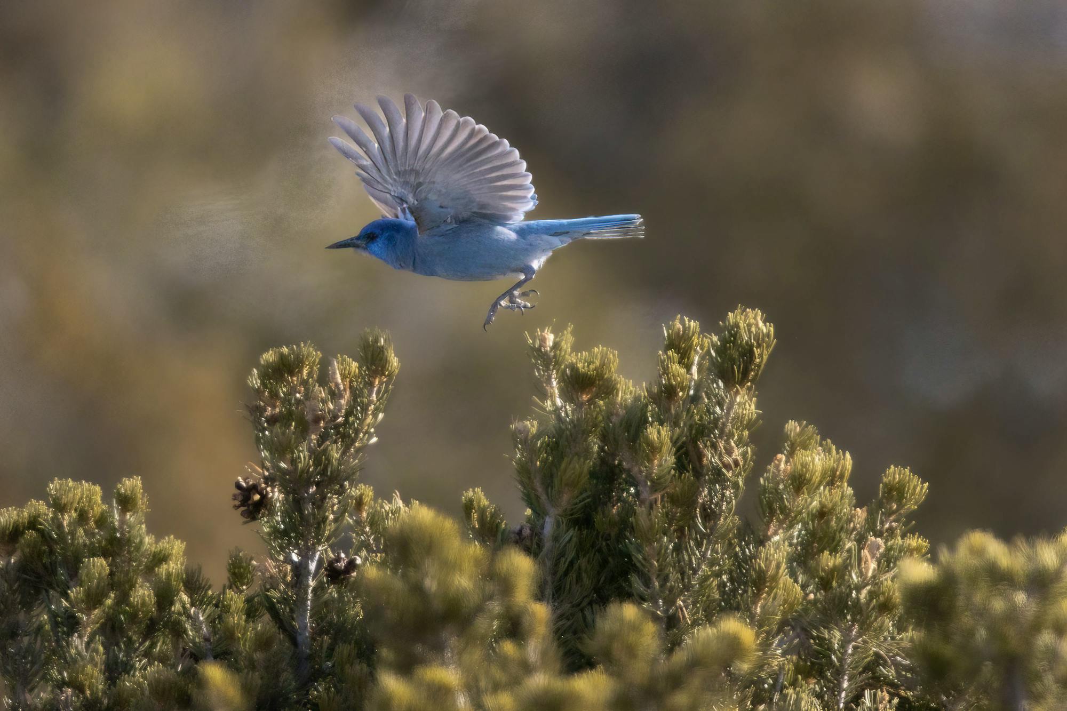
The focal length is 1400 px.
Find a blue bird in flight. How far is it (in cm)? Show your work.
Position in the image: (456, 201)
Endpoints: (331, 139), (642, 235)
Apparent size = √((642 - 331)² + (235 - 139)²) = 325 px
True size ≈ 27.0 cm
Distance from the camera = focal length × true size / apparent size = 1400 × 27.0 / 325 = 116.3 cm
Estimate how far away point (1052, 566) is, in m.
0.717
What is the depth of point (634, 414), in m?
0.824
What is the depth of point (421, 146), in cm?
109.1
